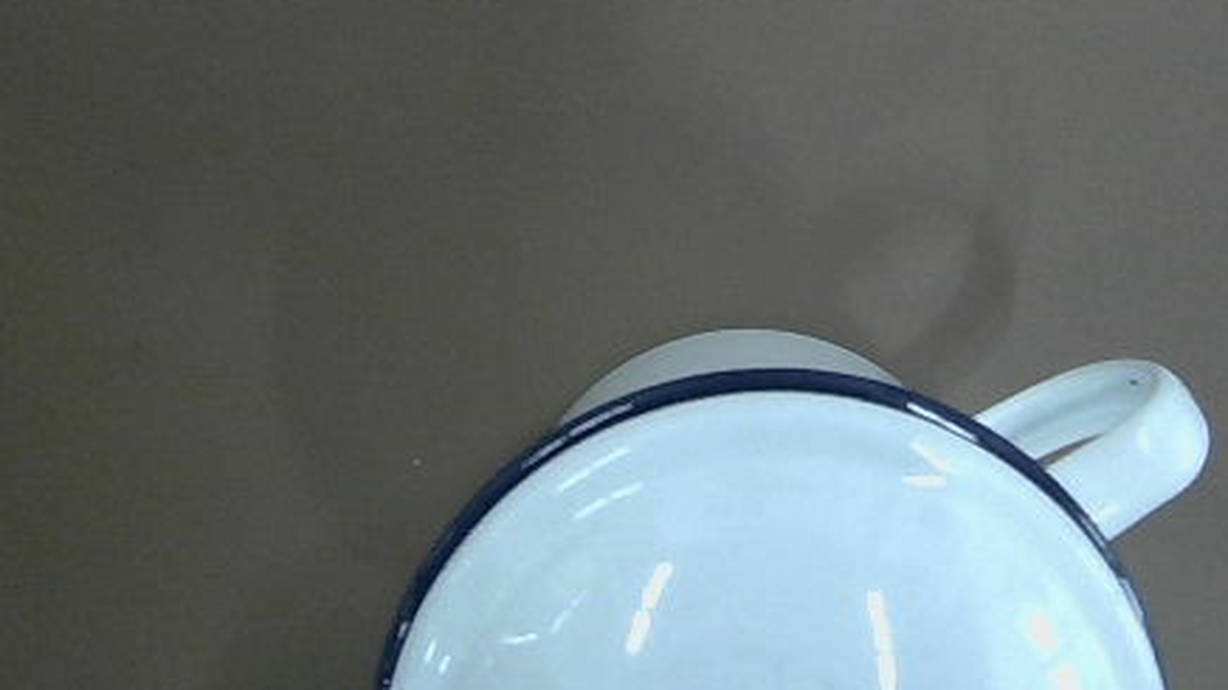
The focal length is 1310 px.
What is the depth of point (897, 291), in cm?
27.4
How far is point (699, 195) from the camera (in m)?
0.273
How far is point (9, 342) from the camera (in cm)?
27.3
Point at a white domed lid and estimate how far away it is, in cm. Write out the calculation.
Pixel: (775, 567)
Edges: (395, 637), (1147, 637)
Size in the image = 1147 - 395 = 752 px
Actual size ≈ 9.7 cm
Distance = focal length × actual size / size in the image = 1310 × 9.7 / 752 = 16.9 cm
